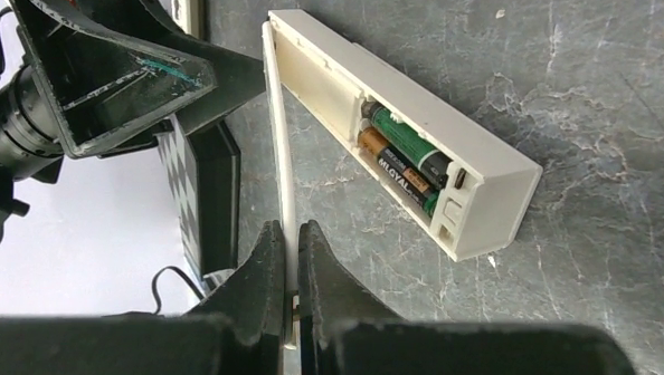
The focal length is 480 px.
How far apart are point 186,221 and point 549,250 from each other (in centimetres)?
43.1

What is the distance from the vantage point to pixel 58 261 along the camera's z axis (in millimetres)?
762

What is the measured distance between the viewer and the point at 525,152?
5.44 inches

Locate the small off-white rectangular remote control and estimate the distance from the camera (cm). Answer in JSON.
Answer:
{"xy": [437, 128], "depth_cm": 14.2}

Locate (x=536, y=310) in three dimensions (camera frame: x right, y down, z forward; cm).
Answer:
(6.0, 3.6, 14.7)

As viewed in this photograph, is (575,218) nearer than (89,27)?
Yes

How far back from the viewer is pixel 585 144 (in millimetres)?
121

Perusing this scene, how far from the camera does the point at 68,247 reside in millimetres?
763

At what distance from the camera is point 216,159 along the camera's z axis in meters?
0.399

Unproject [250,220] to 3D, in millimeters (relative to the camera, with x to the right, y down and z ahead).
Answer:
(-70, 28, 415)

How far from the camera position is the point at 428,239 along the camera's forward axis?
188 mm

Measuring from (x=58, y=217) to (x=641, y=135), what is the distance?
81.4 cm

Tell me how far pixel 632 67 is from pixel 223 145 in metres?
0.342

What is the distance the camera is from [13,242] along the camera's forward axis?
0.724m

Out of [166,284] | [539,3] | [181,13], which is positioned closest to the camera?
[539,3]

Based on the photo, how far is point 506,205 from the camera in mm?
135

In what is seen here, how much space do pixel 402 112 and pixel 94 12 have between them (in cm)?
21.8

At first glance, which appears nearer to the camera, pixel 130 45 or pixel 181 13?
pixel 130 45
